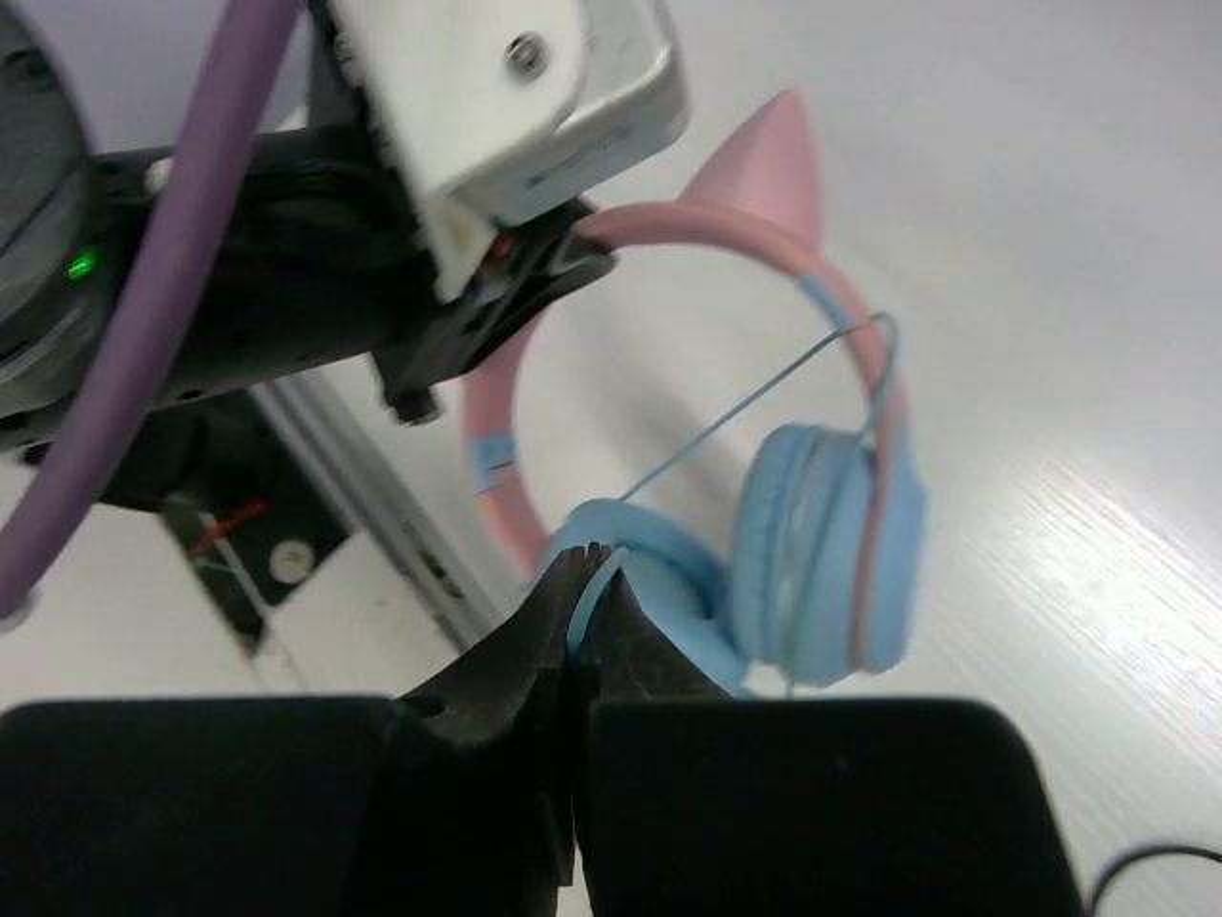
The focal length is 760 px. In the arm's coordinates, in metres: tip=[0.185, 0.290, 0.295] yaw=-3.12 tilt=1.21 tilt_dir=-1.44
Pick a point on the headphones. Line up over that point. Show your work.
Headphones: at (808, 600)
Spot straight below the gripper: (707, 629)
Offset right in the image ≈ 0.036 m
Offset up in the image ≈ 0.005 m
Image right, in the arm's axes = (cos(yaw), sin(yaw)) = (cos(-3.12), sin(-3.12)) = (-1.000, -0.022)
Image up, in the arm's axes = (-sin(yaw), cos(yaw)) = (0.022, -1.000)
Move = offset right × image right + offset up × image up = 0.036 × (-1.000, -0.022) + 0.005 × (0.022, -1.000) = (-0.036, -0.006) m
Target = tip + move = (0.185, 0.290) + (-0.036, -0.006) = (0.149, 0.284) m
Length of the move = √((-0.036)² + (-0.006)²) = 0.036 m
Already lined up (within 0.02 m)? 0.036 ≥ 0.02, so no
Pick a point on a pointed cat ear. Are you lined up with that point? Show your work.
Pointed cat ear: at (760, 172)
Spot straight below the gripper: (707, 629)
Offset right in the image ≈ 0.036 m
Offset up in the image ≈ 0.135 m
Image right, in the arm's axes = (cos(yaw), sin(yaw)) = (cos(-3.12), sin(-3.12)) = (-1.000, -0.022)
Image up, in the arm's axes = (-sin(yaw), cos(yaw)) = (0.022, -1.000)
Move = offset right × image right + offset up × image up = 0.036 × (-1.000, -0.022) + 0.135 × (0.022, -1.000) = (-0.033, -0.136) m
Target = tip + move = (0.185, 0.290) + (-0.033, -0.136) = (0.152, 0.154) m
Length of the move = √((-0.033)² + (-0.136)²) = 0.140 m
Lined up (within 0.02 m)? 0.140 ≥ 0.02, so no
